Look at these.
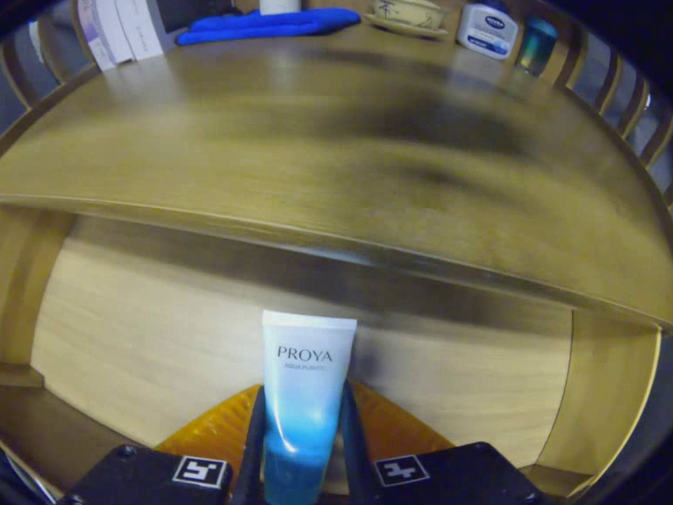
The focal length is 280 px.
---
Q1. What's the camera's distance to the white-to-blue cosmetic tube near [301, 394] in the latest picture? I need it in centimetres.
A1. 11.3 cm

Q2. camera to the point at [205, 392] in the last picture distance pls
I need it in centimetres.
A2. 14.7 cm

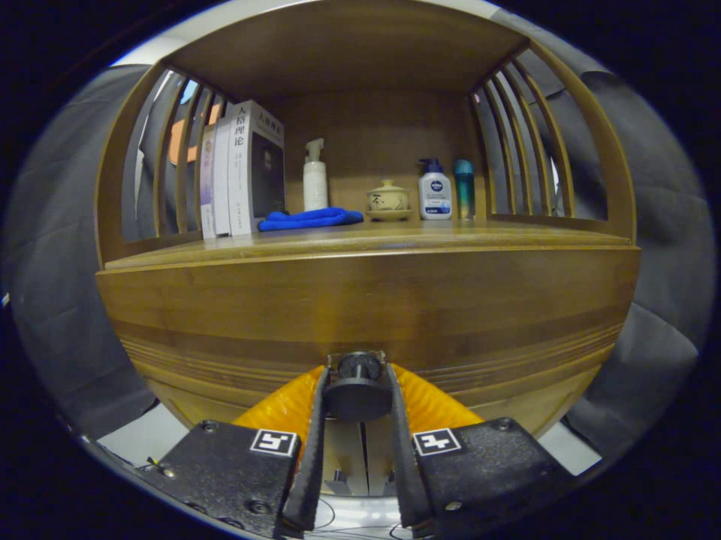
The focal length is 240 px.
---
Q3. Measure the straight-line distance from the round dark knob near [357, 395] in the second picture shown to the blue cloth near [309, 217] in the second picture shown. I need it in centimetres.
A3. 29.2 cm

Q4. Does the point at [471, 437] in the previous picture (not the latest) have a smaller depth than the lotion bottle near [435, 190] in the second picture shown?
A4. yes

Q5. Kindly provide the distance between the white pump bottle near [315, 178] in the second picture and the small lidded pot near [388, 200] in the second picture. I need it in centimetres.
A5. 14.1 cm

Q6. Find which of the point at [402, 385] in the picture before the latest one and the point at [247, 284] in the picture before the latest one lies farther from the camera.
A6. the point at [247, 284] in the picture before the latest one

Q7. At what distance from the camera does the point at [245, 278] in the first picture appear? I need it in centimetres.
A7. 18.6 cm

